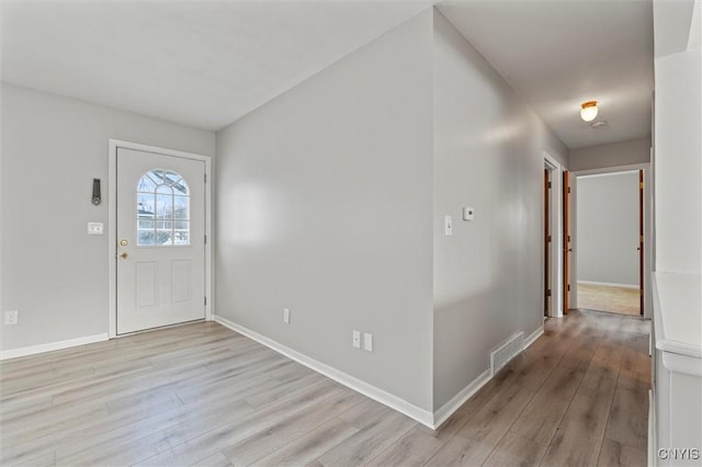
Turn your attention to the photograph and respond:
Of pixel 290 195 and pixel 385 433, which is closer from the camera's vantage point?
pixel 385 433

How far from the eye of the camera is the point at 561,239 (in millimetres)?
4543

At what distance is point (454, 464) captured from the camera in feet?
5.27

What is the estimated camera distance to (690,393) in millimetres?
629

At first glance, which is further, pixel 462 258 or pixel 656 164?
pixel 462 258

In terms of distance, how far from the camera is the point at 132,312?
3670 millimetres

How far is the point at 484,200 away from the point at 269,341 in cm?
244

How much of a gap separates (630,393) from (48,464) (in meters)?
3.56

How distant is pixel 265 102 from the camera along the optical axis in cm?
339

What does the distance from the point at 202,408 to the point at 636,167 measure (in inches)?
235

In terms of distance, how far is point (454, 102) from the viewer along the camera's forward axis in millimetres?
2154

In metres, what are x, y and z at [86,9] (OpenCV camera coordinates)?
(-1.65, -1.39, 2.02)

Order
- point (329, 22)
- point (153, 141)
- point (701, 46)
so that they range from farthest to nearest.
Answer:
1. point (153, 141)
2. point (329, 22)
3. point (701, 46)

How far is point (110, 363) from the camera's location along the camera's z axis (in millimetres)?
2863

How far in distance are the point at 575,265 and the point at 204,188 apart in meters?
5.59

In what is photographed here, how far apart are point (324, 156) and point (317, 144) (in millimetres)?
148

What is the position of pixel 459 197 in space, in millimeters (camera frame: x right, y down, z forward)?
(736, -243, 2213)

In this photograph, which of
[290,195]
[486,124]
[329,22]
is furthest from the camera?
[290,195]

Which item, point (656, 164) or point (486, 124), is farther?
point (486, 124)

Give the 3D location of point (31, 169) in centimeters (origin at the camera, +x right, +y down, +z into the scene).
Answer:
(-304, -61, 309)

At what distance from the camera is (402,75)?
2.10 m

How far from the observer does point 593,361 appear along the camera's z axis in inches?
115

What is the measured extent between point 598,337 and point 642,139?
297cm
